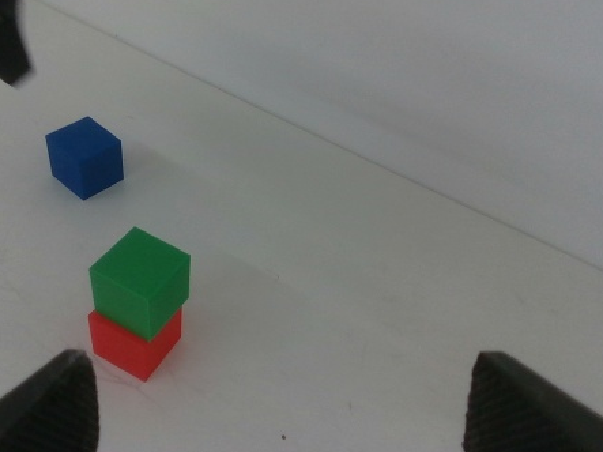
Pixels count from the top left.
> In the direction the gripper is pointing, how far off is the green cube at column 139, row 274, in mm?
289
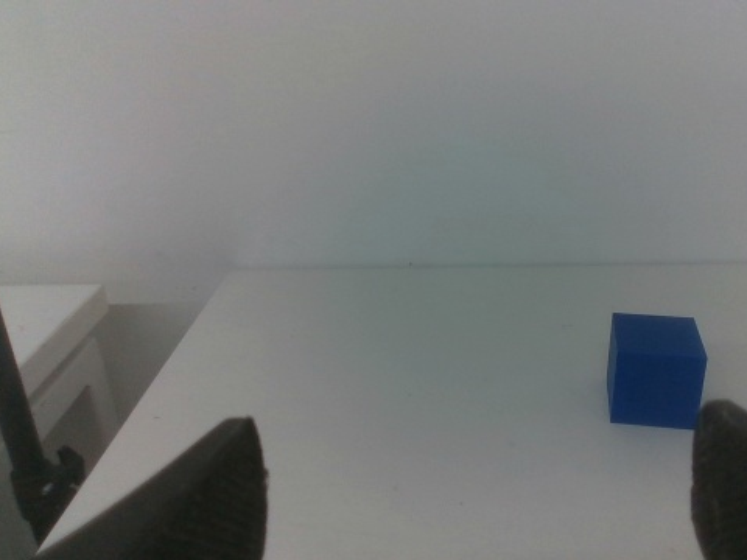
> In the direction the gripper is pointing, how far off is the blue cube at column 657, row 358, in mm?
263
